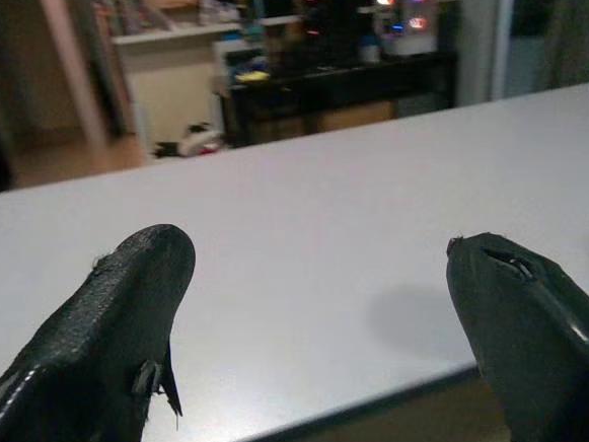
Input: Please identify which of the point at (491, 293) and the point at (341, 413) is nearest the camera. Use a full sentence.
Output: Checking the point at (491, 293) against the point at (341, 413), the one with less depth is the point at (491, 293).
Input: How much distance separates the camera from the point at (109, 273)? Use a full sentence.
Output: The point at (109, 273) has a depth from the camera of 0.073 m.
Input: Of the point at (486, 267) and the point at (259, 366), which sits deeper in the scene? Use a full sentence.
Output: Of the point at (486, 267) and the point at (259, 366), the camera is farther from the point at (259, 366).
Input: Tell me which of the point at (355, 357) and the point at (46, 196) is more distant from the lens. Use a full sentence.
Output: Comparing the point at (46, 196) and the point at (355, 357), the more distant object is the point at (46, 196).
